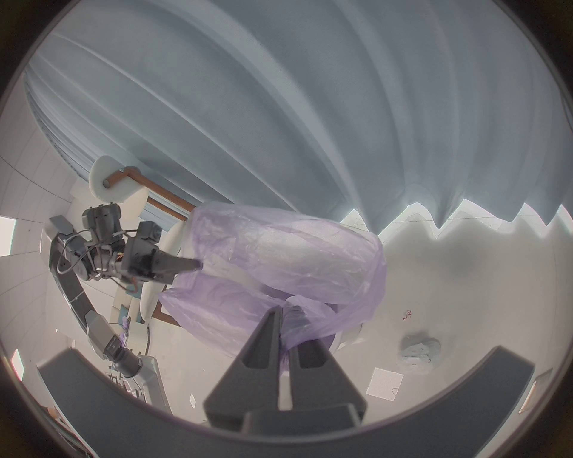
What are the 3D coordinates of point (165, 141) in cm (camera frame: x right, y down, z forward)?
(-34.7, -25.4, 33.6)

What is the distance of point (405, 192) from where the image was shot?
36.4 centimetres

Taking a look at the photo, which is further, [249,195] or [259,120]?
[249,195]

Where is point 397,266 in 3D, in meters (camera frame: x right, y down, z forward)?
(0.325, 0.108, 0.384)

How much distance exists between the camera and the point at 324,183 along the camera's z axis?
43.0cm

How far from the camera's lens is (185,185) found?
0.540m

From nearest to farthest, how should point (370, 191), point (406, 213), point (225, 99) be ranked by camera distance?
point (225, 99) < point (370, 191) < point (406, 213)

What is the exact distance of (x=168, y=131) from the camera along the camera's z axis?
0.318 metres

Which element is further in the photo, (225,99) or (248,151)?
(248,151)

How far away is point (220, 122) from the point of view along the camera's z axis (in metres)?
0.278

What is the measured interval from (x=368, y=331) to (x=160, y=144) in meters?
0.797

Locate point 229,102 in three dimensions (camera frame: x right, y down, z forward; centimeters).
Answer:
(-11.4, -25.6, 24.7)

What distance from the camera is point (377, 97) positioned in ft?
0.620

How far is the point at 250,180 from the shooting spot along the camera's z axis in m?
0.474

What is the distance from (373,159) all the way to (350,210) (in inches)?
10.50

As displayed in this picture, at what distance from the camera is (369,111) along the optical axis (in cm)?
20.8

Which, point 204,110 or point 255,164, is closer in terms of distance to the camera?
point 204,110

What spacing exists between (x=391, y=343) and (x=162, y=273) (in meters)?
0.521

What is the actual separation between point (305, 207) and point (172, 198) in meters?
0.436

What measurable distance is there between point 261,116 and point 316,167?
18.9 cm

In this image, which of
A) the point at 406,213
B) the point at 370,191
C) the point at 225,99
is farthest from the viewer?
the point at 406,213

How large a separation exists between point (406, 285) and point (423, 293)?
0.052 m

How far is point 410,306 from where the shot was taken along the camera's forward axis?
0.310m
